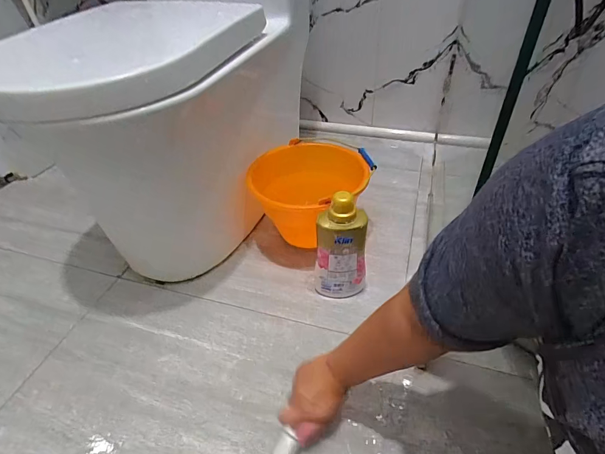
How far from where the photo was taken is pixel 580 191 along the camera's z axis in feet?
0.582

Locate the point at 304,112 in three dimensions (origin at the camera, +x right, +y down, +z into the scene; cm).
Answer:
(0.8, -39.6, 125.0)

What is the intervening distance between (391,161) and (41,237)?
980mm

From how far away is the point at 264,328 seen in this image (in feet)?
2.243

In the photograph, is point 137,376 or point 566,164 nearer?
point 566,164

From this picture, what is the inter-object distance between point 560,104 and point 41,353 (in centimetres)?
135.4

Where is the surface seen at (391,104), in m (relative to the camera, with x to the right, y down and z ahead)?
(0.299, -0.408, 1.192)

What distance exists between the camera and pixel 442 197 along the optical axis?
99.5cm

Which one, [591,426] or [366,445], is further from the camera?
[366,445]

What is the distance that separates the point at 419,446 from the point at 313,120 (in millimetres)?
1027

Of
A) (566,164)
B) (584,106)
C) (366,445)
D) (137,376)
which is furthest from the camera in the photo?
(584,106)

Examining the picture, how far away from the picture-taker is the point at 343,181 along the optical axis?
899 mm

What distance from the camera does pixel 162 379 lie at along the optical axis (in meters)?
0.618

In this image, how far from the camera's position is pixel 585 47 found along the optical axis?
904mm

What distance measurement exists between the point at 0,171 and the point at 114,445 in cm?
97.0

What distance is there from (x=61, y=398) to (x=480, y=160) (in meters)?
1.171

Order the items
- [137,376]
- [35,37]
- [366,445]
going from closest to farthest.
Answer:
[366,445], [137,376], [35,37]

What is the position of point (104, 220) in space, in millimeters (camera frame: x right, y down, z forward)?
(-392, -13, 720)

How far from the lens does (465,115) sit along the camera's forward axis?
1.108 m

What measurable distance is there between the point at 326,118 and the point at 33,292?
97.1 cm

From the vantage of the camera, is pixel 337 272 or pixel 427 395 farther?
pixel 337 272

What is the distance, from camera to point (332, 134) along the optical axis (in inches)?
50.67

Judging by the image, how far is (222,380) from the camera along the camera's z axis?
0.611 m
